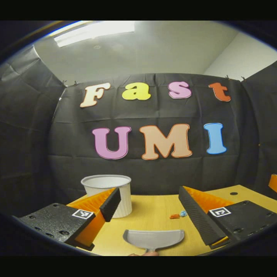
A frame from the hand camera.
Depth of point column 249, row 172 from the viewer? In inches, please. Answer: Around 22.4 inches.
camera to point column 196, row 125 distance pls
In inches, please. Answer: Around 25.8 inches.
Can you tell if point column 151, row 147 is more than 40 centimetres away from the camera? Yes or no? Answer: Yes.
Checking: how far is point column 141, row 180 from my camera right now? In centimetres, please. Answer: Around 65.6 centimetres.
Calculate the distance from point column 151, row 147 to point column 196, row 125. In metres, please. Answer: Around 0.302 metres.
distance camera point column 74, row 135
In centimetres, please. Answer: Around 72.0 centimetres.
